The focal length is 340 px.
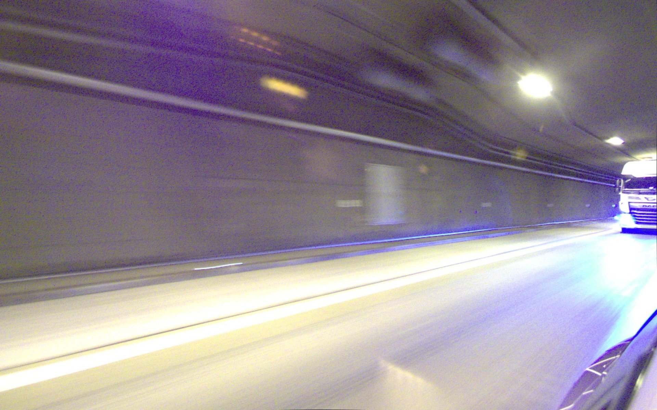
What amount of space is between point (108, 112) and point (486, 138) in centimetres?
1694

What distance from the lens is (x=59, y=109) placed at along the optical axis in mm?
6101

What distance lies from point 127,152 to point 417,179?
10.2m

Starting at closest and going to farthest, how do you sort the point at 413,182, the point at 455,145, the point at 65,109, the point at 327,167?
the point at 65,109, the point at 327,167, the point at 413,182, the point at 455,145

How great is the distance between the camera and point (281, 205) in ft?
30.3

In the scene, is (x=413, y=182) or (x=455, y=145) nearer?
(x=413, y=182)

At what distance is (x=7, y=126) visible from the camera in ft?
18.5

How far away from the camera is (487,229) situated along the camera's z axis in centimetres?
1721

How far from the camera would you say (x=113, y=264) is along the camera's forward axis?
658 cm

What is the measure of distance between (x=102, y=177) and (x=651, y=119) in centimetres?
2013

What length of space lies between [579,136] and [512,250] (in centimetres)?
1140

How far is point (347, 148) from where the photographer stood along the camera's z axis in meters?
11.0

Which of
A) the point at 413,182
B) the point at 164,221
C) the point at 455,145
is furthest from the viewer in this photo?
the point at 455,145

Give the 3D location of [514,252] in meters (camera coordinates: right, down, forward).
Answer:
(5.67, 1.49, 10.13)

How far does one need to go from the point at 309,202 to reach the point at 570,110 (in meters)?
11.2

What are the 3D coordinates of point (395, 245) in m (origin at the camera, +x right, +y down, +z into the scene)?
(2.28, 1.37, 10.88)

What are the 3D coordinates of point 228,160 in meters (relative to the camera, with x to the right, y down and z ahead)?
(-2.32, -0.94, 8.26)

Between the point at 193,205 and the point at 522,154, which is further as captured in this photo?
the point at 522,154

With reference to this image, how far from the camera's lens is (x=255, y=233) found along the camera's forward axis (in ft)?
28.4

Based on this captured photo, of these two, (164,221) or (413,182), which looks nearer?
(164,221)

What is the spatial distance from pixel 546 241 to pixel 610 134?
8768 mm

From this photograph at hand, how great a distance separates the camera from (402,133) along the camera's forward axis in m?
13.0

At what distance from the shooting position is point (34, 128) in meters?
5.89
